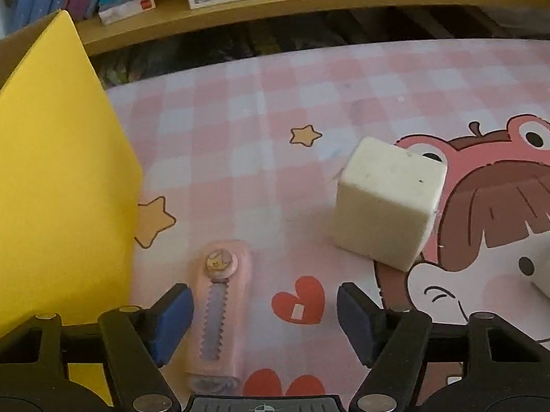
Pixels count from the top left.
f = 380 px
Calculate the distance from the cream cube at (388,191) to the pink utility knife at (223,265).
Approx. 0.078 m.

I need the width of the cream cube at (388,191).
Approx. 0.040 m.

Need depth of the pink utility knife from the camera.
Approx. 0.167 m.

